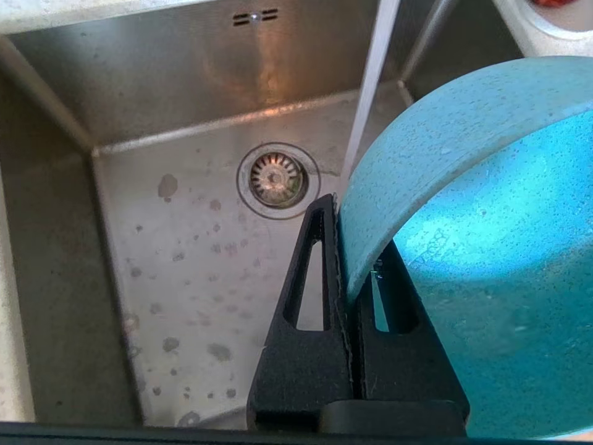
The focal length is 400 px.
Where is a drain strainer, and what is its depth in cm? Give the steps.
Position in the image: (277, 170)
Edges: (237, 180), (319, 180)
Size in the image = 319 − 237 = 82 px
Physical size ≈ 12.1 cm
Distance = focal length × physical size / size in the image = 400 × 12.1 / 82 = 59.0 cm
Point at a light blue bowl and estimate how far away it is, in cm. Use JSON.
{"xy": [521, 181], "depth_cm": 14.2}
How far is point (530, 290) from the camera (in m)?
0.151
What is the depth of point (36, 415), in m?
0.268
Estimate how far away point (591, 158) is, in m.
0.130
